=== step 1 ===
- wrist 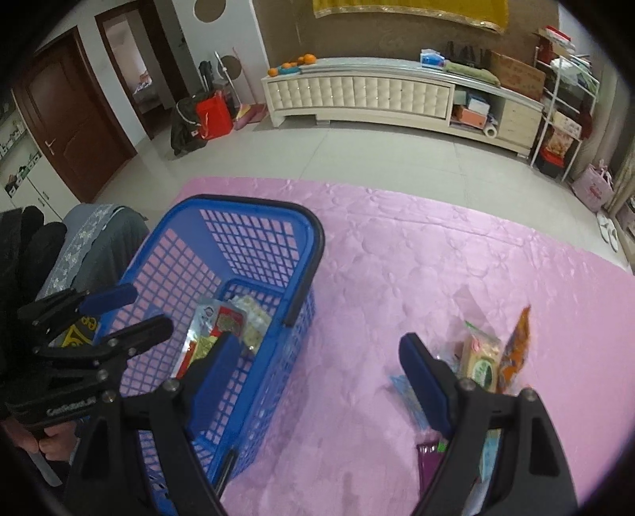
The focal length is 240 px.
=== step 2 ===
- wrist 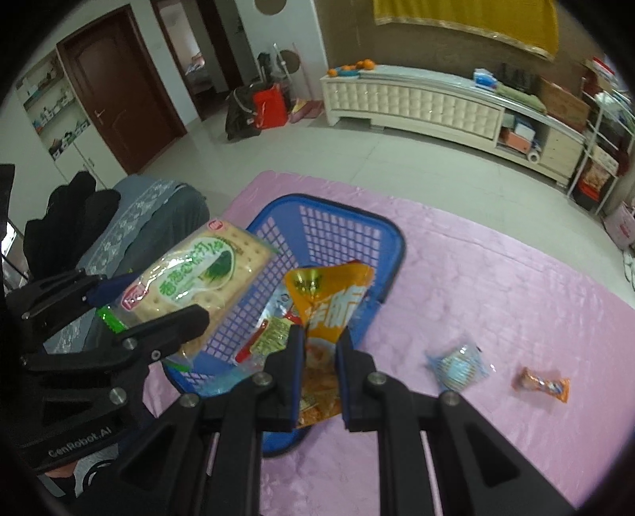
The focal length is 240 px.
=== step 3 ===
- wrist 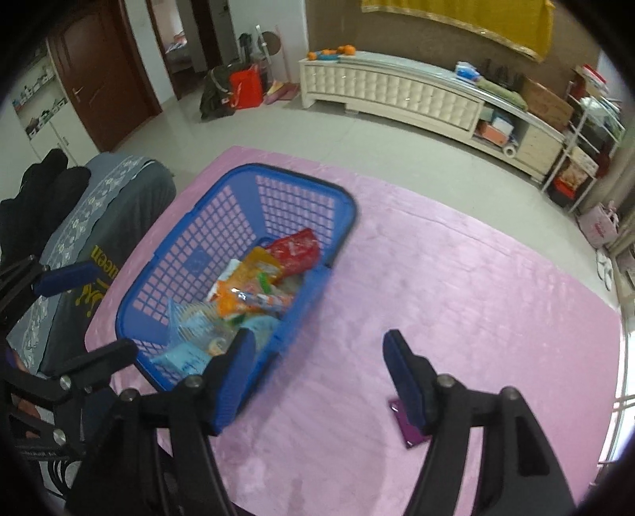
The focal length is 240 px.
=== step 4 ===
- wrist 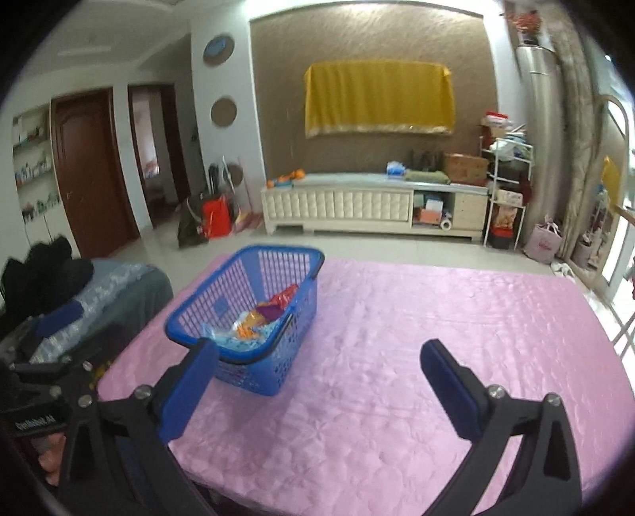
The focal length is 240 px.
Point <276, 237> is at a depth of 187.1 cm.
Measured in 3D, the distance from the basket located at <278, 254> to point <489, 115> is 191.7 cm.
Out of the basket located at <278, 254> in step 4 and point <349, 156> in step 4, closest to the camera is the basket located at <278, 254> in step 4.
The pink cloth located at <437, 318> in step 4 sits 43.3 cm from the camera.
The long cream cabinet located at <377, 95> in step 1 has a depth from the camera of 107.1 cm.
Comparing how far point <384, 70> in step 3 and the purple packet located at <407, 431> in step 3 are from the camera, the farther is point <384, 70> in step 3.
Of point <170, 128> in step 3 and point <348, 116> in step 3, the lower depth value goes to point <348, 116> in step 3.
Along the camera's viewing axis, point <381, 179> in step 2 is 110.5 cm out.
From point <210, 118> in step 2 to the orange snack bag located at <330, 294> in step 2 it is 312.8 cm.
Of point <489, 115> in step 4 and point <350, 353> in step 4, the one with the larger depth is point <489, 115> in step 4.
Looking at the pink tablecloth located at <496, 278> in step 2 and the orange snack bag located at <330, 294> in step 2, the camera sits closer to the orange snack bag.
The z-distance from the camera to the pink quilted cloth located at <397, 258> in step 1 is 29.3 cm.
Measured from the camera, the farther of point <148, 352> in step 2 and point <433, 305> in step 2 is point <433, 305> in step 2.
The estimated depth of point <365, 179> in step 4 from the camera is 160.9 cm.
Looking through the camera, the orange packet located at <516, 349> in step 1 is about 15.4 cm away.
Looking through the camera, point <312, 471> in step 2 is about 22.0 cm away.
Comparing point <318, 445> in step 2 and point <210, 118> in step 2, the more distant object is point <210, 118> in step 2.
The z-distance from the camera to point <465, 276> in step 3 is 32.6 cm.
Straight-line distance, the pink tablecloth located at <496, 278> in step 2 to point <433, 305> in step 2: 12.4 cm.
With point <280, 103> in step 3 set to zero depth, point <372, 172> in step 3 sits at -45.4 cm.
